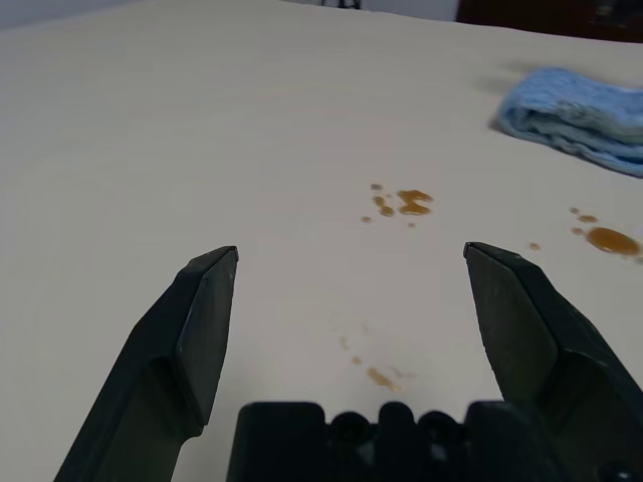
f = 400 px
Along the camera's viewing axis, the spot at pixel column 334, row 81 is 51.4 cm out.
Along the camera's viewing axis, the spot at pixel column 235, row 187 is 33.0 cm out.
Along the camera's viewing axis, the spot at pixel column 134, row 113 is 43.5 cm out.
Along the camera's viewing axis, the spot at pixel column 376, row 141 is 39.3 cm out.
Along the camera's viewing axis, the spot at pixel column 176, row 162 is 35.9 cm out.
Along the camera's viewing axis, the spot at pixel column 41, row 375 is 19.8 cm out.
